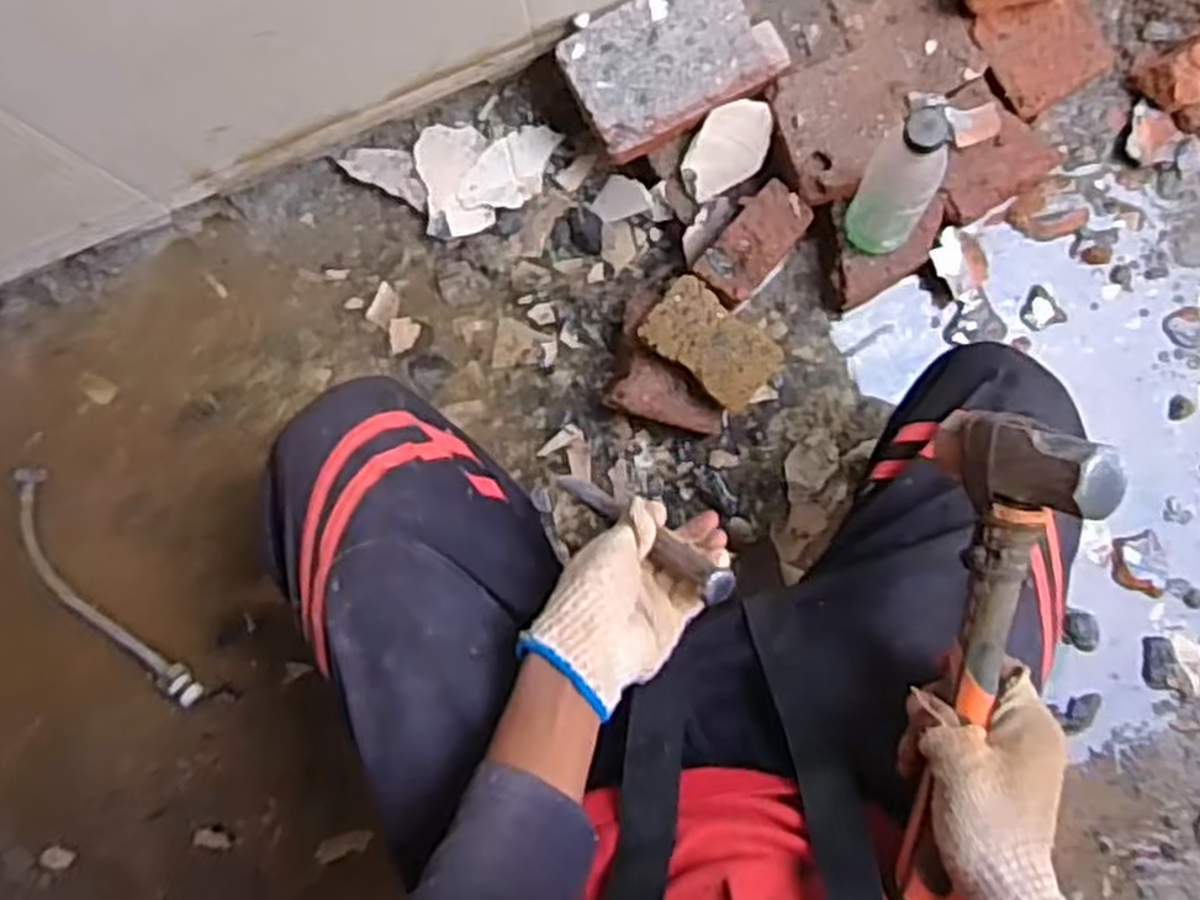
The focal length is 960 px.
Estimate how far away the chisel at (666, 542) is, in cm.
63.2
